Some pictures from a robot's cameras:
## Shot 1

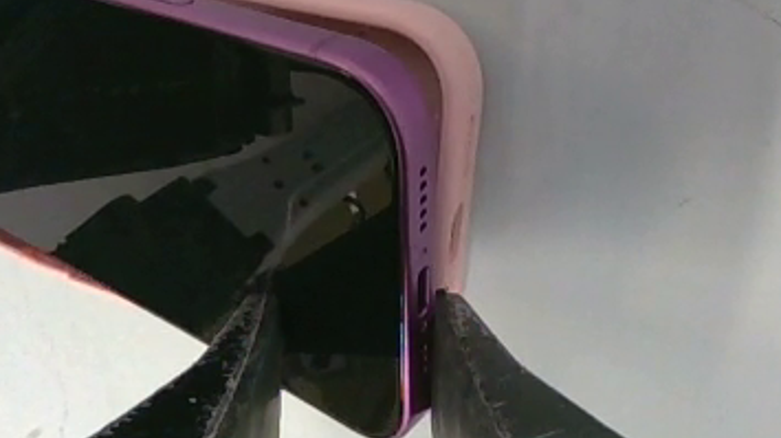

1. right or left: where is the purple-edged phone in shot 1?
Left
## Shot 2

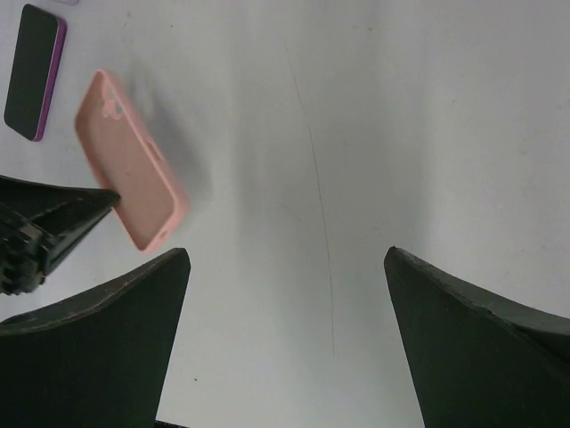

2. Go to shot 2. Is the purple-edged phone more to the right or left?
Left
